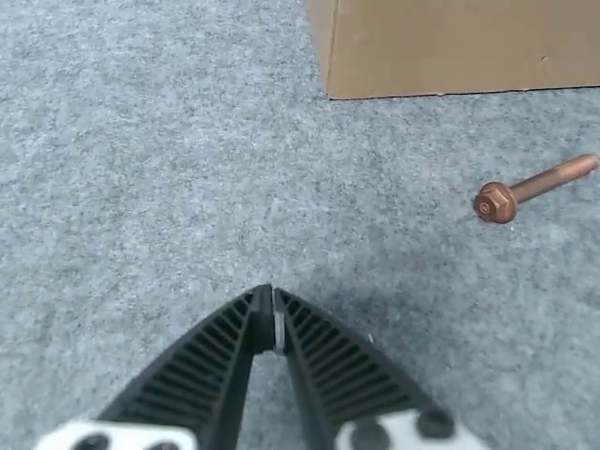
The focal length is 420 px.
Identify the one closer to the camera: the spot at pixel (473, 124) or the spot at pixel (382, 347). the spot at pixel (382, 347)
10 cm — is the spot at pixel (528, 334) closer than that to the camera? (yes/no) no
Which sits in front relative to the camera, the spot at pixel (90, 365) or the spot at pixel (364, 245)? the spot at pixel (90, 365)
Is the spot at pixel (125, 270) nearer than 40 cm to the camera or not? (yes/no) yes
please estimate depth for the spot at pixel (7, 366)
A rough figure will do. approximately 17 cm
Measure the straight-line distance from the spot at pixel (90, 365) to the spot at pixel (473, 124). A rough figure will do. approximately 23 cm
